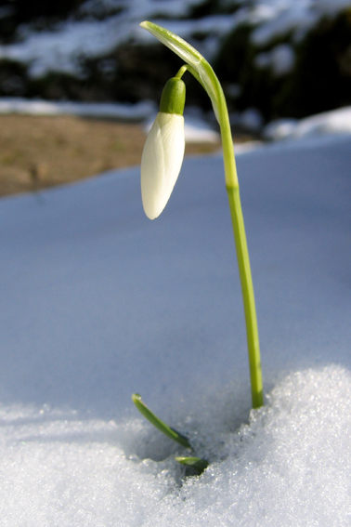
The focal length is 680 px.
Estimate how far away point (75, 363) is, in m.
0.205
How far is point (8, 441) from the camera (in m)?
0.177
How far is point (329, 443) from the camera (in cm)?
16.5
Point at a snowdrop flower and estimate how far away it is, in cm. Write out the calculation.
Location: (163, 150)
Edges: (150, 218), (176, 77)
Size in pixels = √((176 - 150)² + (218 - 77)²) = 143 px
Real size ≈ 3.2 cm
Distance from the camera = focal length × real size / size in pixels = 680 × 3.2 / 143 = 15.2 cm
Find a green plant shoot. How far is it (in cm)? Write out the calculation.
Location: (171, 164)
Edges: (154, 24), (260, 403)
Size in pixels = √((260 - 154)² + (403 - 24)²) = 394 px
Real size ≈ 8.8 cm
Distance from the camera = focal length × real size / size in pixels = 680 × 8.8 / 394 = 15.2 cm
